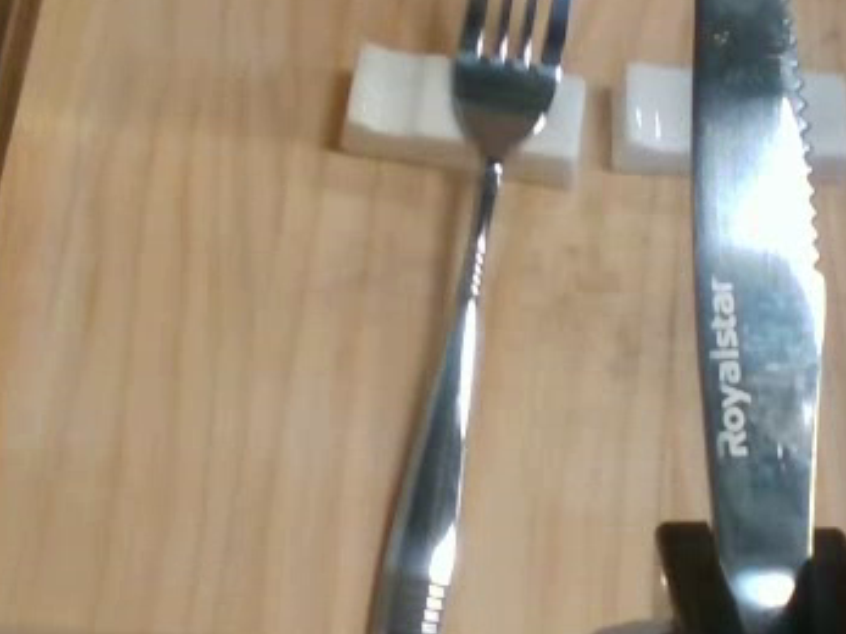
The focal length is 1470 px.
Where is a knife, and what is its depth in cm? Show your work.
Position in the image: (754, 218)
Opposite edges: (692, 215), (812, 211)
Apparent span = √((812 - 692)² + (215 - 211)²) = 120 px
True span ≈ 1.4 cm
Distance from the camera = focal length · true span / apparent span = 1470 · 1.4 / 120 = 17.1 cm
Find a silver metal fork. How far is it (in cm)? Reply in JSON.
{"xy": [503, 84], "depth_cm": 45.2}
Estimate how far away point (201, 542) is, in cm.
41.6
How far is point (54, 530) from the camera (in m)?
0.414
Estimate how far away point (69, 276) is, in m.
0.442
